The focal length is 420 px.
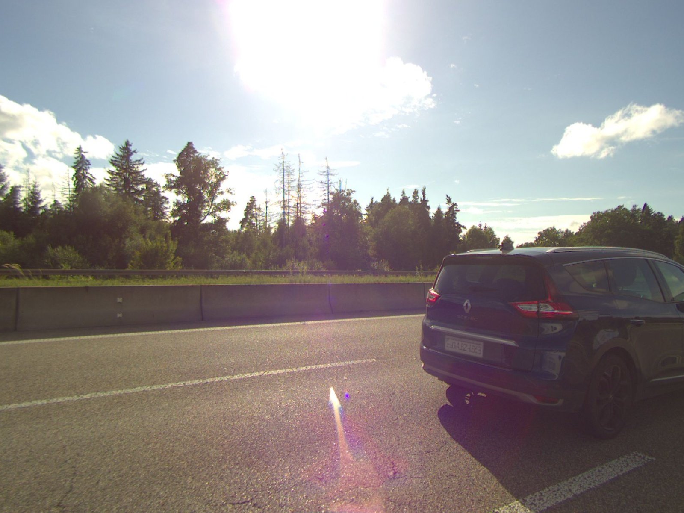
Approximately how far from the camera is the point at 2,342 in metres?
6.62

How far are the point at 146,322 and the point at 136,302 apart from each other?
523 mm

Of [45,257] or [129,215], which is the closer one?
[45,257]

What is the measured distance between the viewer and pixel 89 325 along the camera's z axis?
832 centimetres

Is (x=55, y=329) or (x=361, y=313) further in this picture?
(x=55, y=329)

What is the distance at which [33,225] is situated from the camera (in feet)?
203

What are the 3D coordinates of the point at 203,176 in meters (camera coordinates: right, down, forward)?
(-22.16, -12.22, 66.63)

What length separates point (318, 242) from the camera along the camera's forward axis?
77.8 meters

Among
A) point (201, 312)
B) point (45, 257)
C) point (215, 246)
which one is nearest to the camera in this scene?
point (201, 312)

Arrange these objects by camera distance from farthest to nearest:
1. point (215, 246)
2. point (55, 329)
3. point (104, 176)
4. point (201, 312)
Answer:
1. point (104, 176)
2. point (215, 246)
3. point (201, 312)
4. point (55, 329)

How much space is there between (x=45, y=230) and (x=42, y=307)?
58687mm

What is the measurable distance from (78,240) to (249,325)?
186ft

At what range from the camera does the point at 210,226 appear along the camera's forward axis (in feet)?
215

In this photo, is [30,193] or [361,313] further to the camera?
[30,193]

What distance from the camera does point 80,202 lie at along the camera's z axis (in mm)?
60086

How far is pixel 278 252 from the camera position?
66.0 metres

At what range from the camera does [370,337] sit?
8.22 ft

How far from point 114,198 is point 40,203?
37.5 feet

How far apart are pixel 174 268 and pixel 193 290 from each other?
714 inches

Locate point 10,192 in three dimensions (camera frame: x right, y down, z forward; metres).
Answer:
(-49.47, -9.24, 61.23)

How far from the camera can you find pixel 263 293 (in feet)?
35.0

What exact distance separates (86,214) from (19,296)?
198 feet

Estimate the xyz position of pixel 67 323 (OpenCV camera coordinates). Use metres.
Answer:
(-5.49, 1.28, 8.23)
